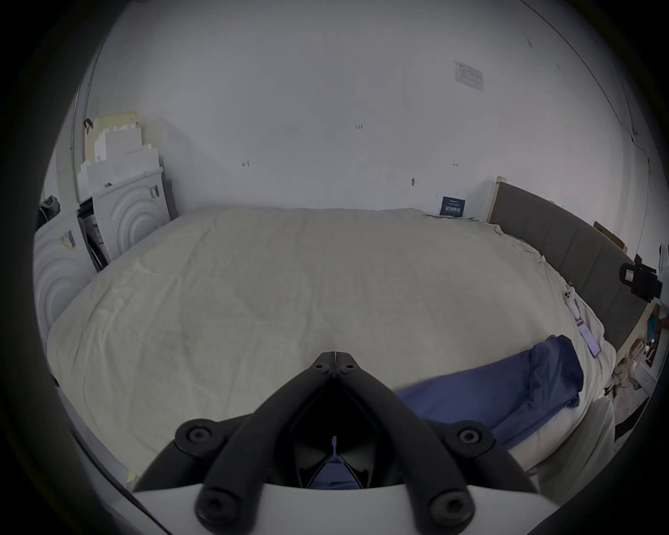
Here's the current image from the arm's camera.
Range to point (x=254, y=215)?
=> 0.904 m.
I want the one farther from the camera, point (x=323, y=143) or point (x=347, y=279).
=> Point (x=323, y=143).
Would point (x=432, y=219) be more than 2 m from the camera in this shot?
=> No.
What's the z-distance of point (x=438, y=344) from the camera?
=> 0.332 m.
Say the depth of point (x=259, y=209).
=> 1.003 m.
